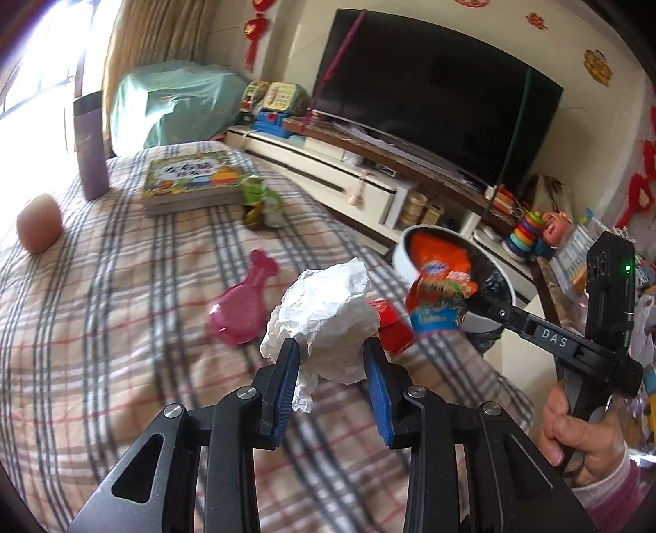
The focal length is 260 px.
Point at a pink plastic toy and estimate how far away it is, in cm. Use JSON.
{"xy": [242, 308], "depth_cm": 19.8}
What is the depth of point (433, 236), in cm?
39.3
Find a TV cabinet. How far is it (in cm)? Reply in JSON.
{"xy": [369, 176], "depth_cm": 109.6}
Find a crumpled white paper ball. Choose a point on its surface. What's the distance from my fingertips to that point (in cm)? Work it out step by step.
Where the fingertips would meet: pixel (331, 350), depth ≈ 13.1 cm
Crumpled white paper ball: pixel (328, 312), depth ≈ 11.2 cm
Ahead = object depth − fingertip depth = 11.2 − 13.1 = -1.9 cm
Right of the fingertips ≈ -0.1 cm
Down from the fingertips ≈ -2.2 cm
Straight-line distance = √(ahead² + right² + down²) = √((-1.9)² + (-0.1)² + (-2.2)²) = 2.9 cm
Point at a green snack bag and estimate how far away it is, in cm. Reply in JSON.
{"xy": [263, 201], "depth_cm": 30.4}
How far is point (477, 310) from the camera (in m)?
0.194
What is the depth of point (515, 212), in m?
0.946
